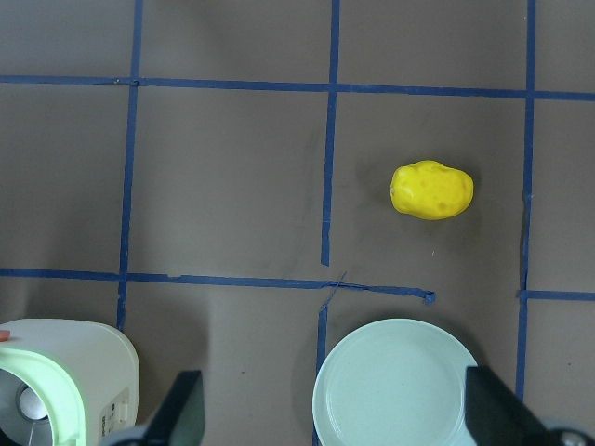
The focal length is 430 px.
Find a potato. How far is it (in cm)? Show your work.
Position in the image: (431, 190)
Endpoints: (392, 179), (471, 203)
Span in pixels = sqrt((471 - 392)**2 + (203 - 179)**2) = 83 px
Actual span ~ 9.0 cm
Depth = focal length * actual span / span in pixels = 430 * 9.0 / 83 = 46.6 cm
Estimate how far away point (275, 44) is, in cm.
52.4
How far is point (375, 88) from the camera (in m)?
0.520
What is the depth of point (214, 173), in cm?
52.4
